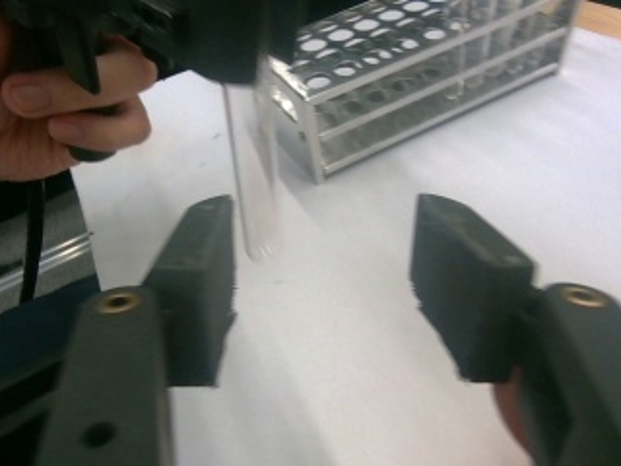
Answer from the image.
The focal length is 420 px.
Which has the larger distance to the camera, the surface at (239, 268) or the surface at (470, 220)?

The surface at (239, 268).

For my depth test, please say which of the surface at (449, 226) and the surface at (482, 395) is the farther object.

The surface at (482, 395).

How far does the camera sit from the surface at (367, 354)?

22.5 cm.

